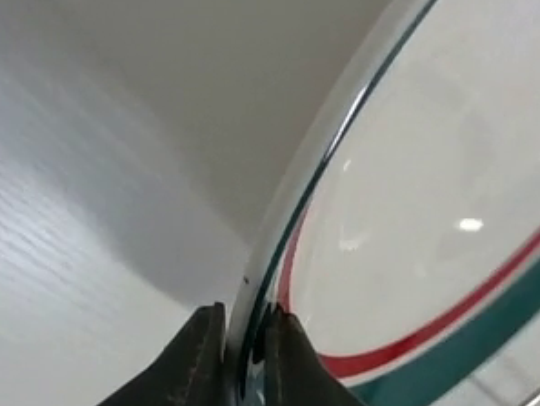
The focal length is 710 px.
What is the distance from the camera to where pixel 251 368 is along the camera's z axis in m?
0.14

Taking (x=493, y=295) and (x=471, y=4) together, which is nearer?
(x=471, y=4)

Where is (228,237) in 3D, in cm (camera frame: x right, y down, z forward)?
(-1.1, 0.9, 19.4)

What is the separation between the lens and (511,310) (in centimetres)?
27.6

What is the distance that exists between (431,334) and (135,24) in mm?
165

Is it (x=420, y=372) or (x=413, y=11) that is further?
(x=420, y=372)

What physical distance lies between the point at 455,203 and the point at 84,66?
121 millimetres

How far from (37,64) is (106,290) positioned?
67 mm

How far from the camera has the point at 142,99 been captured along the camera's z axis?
0.522ft

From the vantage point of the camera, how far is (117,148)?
0.16 metres

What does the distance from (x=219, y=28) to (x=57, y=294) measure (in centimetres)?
7.9

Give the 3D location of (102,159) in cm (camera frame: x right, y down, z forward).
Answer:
(-3.8, -1.0, 16.4)

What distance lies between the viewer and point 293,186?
177mm

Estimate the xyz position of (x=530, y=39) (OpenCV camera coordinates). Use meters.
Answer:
(0.069, -0.043, 0.189)

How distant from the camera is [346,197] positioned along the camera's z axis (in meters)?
0.19

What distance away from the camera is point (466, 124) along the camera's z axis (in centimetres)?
19.9

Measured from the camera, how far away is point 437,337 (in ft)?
0.86

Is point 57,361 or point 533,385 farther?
point 533,385

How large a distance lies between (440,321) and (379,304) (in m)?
0.04

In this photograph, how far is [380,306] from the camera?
0.23 meters

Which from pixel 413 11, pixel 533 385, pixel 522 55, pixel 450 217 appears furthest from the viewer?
pixel 533 385

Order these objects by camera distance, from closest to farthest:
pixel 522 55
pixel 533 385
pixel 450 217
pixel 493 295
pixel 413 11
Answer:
pixel 413 11 < pixel 522 55 < pixel 450 217 < pixel 493 295 < pixel 533 385
